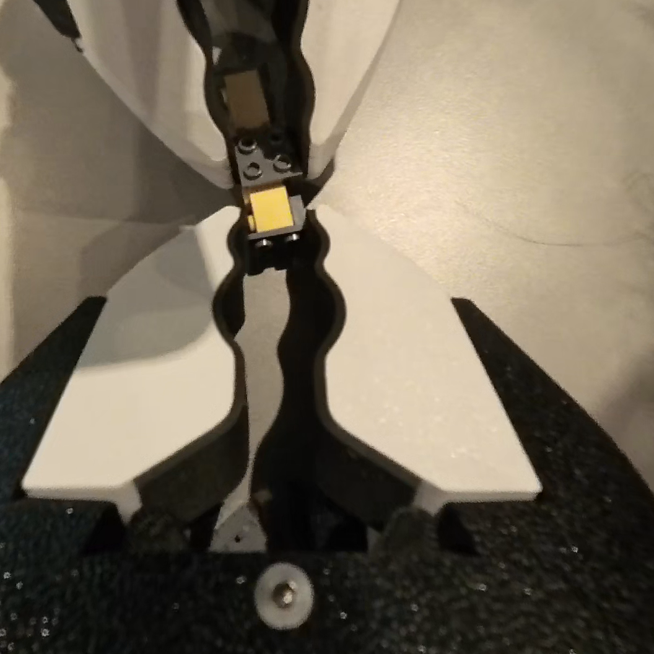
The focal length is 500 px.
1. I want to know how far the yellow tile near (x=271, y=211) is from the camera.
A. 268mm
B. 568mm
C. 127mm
C
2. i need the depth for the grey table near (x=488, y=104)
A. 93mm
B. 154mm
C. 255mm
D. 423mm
B
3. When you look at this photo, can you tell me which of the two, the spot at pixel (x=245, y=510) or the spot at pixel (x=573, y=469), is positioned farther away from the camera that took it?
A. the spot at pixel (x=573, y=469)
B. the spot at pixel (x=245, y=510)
B
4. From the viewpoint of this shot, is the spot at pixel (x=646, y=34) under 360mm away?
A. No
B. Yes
B
